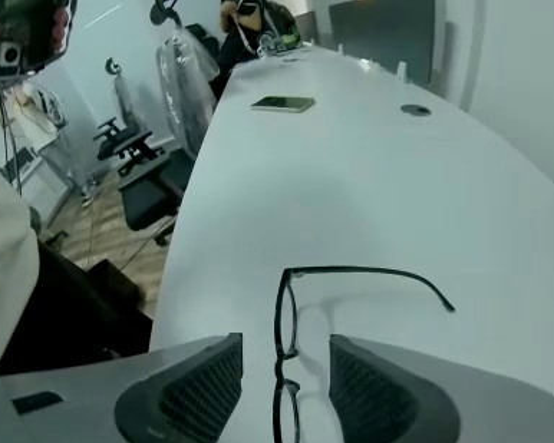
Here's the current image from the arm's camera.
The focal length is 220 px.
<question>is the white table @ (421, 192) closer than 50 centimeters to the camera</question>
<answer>Yes.</answer>
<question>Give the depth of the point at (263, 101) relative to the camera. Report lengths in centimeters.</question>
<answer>57.0 centimeters.</answer>
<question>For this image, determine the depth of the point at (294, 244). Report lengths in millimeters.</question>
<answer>245 millimeters.</answer>
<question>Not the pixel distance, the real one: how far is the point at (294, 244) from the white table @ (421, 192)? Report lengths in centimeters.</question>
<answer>18.0 centimeters.</answer>
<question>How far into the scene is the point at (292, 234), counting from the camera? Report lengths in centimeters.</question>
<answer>25.5 centimeters.</answer>
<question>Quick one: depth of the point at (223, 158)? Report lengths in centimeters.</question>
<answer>41.5 centimeters.</answer>
